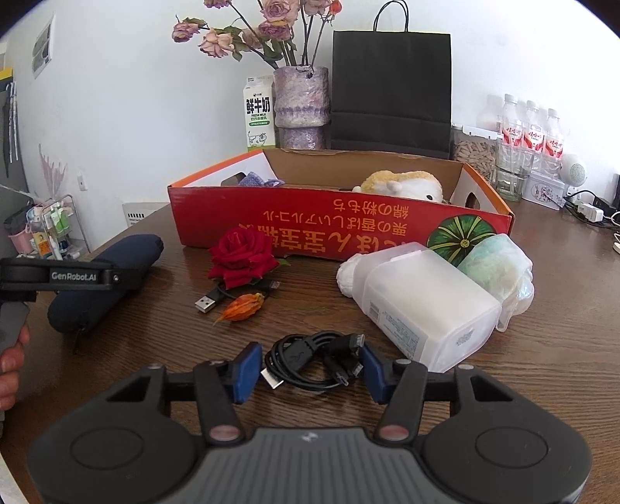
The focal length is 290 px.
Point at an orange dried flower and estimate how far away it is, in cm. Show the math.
Pixel: (242, 306)
Edges: (221, 322), (262, 294)
Size in the image = √((262 - 221)² + (322 - 294)²) = 50 px
True size ≈ 3.6 cm
Distance from the camera = focal length · true size / size in the image = 290 · 3.6 / 50 = 20.9 cm
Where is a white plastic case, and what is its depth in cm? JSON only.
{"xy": [426, 306], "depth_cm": 15.1}
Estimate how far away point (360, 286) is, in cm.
18.7
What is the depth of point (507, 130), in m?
0.468
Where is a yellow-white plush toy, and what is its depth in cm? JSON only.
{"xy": [403, 186], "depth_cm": 26.8}
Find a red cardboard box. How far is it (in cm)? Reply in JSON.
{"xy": [310, 217], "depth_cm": 23.7}
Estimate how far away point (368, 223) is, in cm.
22.5
